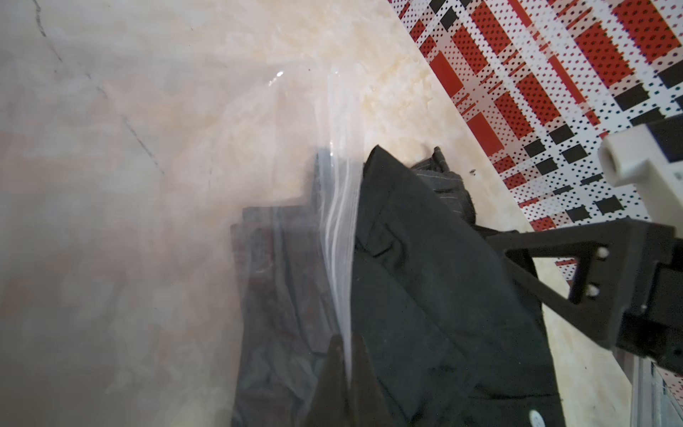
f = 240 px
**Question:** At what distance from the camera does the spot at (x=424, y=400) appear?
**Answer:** 16.3 centimeters

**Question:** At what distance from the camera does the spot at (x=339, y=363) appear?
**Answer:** 7.6 centimeters

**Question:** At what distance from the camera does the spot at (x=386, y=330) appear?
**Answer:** 16.5 centimeters

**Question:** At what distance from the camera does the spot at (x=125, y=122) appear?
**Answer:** 14.6 centimeters

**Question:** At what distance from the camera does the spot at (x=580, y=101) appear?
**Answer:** 30.9 centimeters

